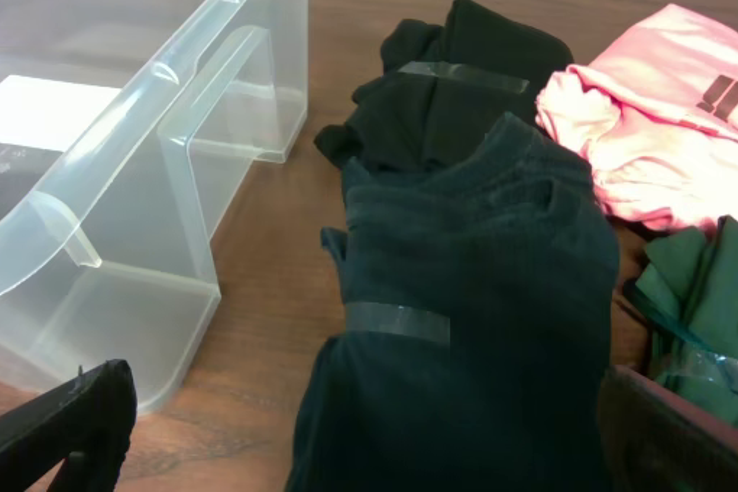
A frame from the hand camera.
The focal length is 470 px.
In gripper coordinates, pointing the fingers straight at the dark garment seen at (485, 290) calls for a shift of 5.3 centimetres to the right and 3.9 centimetres down.
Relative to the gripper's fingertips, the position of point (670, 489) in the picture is lower.
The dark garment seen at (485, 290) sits 12.5 centimetres from the gripper's fingertips.
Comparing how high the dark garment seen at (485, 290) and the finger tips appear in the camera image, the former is higher.
